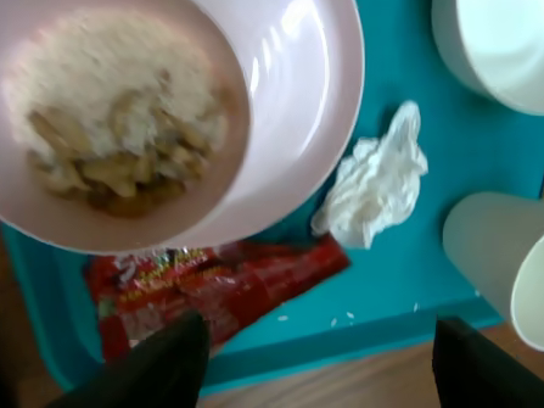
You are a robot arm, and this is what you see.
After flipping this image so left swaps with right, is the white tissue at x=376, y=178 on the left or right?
left

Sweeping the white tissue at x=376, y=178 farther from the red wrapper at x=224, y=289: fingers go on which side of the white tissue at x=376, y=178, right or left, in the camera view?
left

